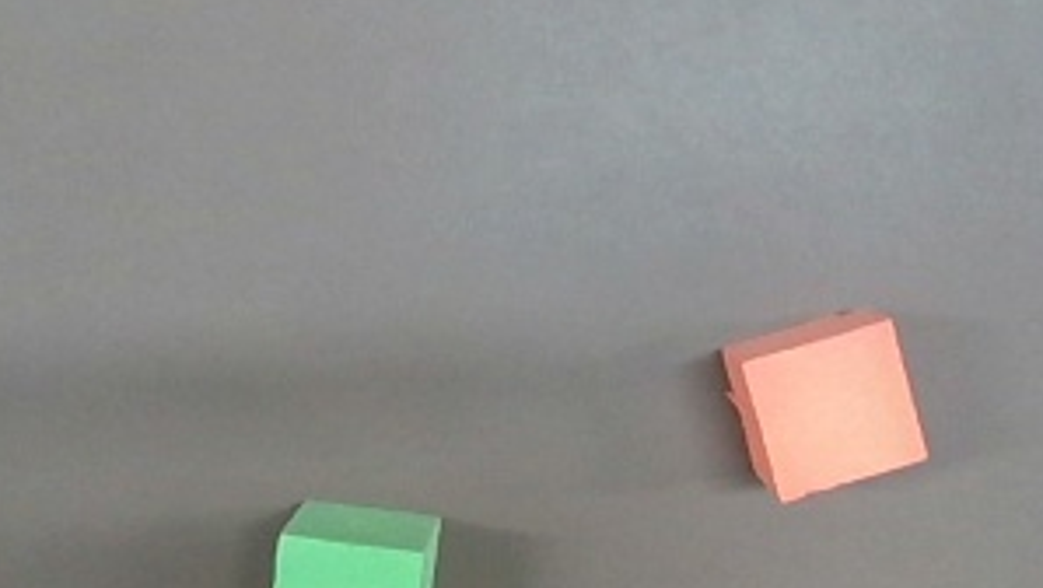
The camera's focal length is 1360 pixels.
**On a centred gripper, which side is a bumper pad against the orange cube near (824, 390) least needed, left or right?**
left

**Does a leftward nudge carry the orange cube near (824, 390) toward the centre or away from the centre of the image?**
toward the centre

